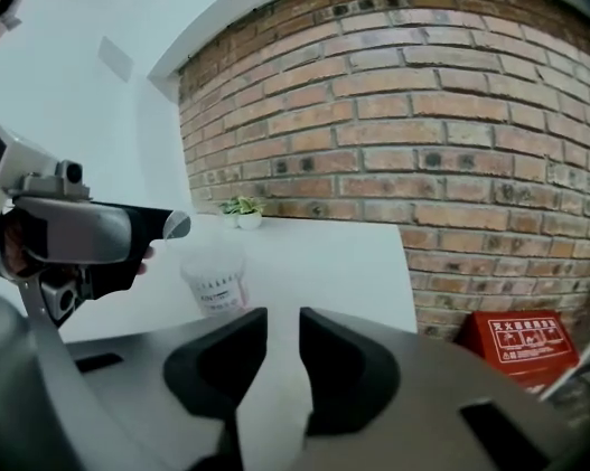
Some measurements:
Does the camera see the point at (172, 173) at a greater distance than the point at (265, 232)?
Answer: Yes.
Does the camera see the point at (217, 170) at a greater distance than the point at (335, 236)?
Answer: Yes.
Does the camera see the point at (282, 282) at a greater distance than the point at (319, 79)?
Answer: No.
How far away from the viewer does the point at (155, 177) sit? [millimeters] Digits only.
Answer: 539
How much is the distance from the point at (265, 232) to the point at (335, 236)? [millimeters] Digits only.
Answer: 165
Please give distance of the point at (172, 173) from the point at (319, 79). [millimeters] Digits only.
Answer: 675
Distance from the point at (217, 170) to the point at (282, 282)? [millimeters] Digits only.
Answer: 524
